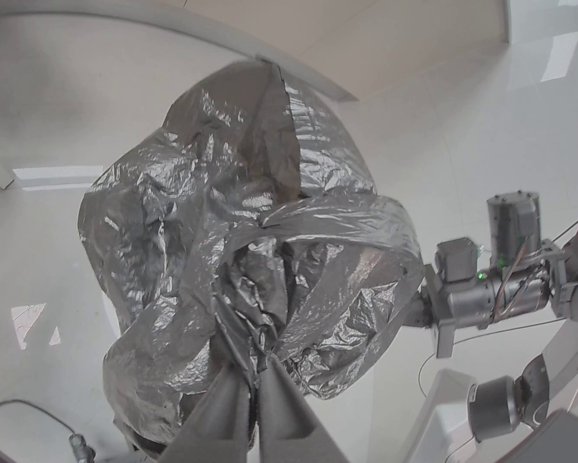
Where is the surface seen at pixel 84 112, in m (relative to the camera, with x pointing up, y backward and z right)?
(0.240, -0.288, -0.383)

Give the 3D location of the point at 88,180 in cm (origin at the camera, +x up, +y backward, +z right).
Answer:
(9.6, -29.4, -35.2)

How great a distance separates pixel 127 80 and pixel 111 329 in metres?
0.516

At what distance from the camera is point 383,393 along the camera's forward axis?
90.1 cm

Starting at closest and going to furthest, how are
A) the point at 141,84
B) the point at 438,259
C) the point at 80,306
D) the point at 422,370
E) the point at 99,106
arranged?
the point at 438,259, the point at 80,306, the point at 99,106, the point at 141,84, the point at 422,370

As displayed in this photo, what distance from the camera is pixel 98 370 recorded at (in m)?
0.254

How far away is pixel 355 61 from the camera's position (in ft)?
2.153

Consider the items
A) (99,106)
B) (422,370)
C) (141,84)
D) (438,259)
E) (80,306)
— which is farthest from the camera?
(422,370)

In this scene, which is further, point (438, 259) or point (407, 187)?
point (407, 187)

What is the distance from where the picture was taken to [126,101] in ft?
1.150

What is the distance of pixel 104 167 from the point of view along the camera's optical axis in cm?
31.7

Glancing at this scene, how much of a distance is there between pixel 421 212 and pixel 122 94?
983mm

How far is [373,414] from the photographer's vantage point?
93.3cm

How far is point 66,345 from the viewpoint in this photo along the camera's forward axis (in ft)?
0.742

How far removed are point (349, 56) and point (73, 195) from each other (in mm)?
858

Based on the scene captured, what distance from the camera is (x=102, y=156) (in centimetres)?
31.5

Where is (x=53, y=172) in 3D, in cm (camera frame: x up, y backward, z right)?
(10.9, -24.8, -40.0)

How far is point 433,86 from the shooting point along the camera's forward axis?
692 mm

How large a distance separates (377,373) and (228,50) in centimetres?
142.5

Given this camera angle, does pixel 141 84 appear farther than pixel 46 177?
Yes

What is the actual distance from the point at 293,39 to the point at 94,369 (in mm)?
916

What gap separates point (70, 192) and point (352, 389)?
3.709 ft

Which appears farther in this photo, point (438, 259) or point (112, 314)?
point (112, 314)
